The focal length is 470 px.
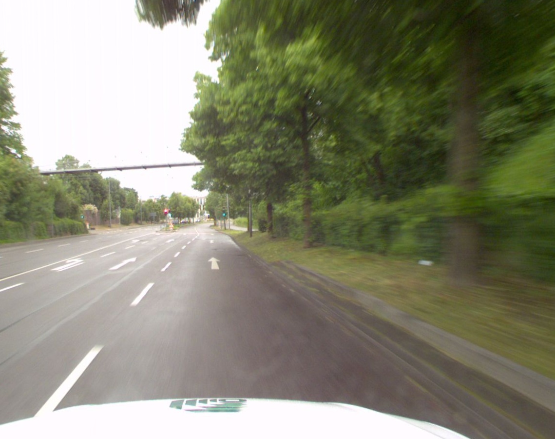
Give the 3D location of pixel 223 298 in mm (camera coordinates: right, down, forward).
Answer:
(-1138, 1544, 9270)

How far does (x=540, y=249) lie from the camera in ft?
21.9

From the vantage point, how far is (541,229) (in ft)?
21.6

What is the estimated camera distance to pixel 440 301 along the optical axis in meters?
6.79

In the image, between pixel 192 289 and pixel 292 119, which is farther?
pixel 292 119

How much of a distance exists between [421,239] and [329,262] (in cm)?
339

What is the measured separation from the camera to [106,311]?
25.6 ft

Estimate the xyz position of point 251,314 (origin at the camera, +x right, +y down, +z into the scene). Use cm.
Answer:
(-49, 154, 784)

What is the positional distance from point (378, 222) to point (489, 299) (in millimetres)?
5467

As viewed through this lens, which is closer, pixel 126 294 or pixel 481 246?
pixel 481 246

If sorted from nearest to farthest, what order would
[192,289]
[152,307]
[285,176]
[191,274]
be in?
1. [152,307]
2. [192,289]
3. [191,274]
4. [285,176]

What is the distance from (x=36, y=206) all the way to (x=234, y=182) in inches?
645

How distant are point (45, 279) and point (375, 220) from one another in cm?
883

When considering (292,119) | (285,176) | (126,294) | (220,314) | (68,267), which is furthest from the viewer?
(285,176)

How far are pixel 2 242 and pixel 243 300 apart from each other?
24597 millimetres

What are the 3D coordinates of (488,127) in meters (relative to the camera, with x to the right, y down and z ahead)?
(7.98, -3.53, 20.05)

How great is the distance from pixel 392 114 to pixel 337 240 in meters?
7.98

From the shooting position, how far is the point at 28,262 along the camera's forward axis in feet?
57.2

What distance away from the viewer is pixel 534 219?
6.73m

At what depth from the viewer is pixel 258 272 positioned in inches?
561

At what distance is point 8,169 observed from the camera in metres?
31.4

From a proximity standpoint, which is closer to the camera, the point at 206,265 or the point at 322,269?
the point at 322,269

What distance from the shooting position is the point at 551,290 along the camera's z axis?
6286 millimetres
